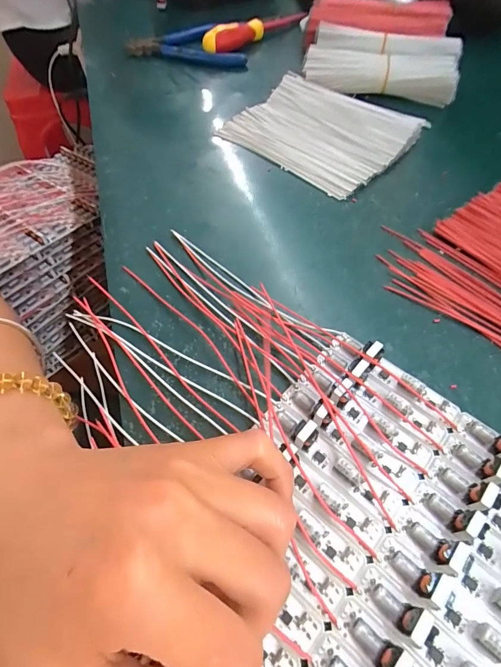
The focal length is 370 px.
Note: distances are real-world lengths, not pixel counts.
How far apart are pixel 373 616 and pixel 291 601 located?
0.03 metres

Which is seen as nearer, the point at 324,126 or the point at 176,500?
the point at 176,500

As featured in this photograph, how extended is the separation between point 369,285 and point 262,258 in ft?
0.25

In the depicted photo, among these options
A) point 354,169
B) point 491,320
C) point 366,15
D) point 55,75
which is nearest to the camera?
point 491,320

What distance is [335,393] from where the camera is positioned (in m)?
0.19

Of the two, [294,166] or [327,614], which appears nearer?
[327,614]

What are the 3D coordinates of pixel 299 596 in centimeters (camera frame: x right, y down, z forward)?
(2.0, 10.8, 15.0)

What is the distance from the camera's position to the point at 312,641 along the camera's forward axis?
143mm

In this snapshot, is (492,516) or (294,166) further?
(294,166)

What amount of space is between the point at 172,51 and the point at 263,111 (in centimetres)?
19.0

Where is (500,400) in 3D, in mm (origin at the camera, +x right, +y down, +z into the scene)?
(134, 36, 197)

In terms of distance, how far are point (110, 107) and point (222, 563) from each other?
430 millimetres

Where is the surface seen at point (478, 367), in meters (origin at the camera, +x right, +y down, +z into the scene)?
(0.129, 0.019, 0.208)

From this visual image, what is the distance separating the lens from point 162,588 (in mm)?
93

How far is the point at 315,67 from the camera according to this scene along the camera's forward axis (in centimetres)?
37.9

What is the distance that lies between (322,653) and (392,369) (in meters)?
0.13

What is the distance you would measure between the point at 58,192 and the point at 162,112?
0.719ft

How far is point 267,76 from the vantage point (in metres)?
0.39

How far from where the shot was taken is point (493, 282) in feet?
0.79

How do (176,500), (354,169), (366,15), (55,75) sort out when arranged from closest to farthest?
(176,500)
(354,169)
(366,15)
(55,75)

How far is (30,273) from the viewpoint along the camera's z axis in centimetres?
45.8

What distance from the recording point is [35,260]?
455 millimetres

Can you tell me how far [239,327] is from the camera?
22.0 cm
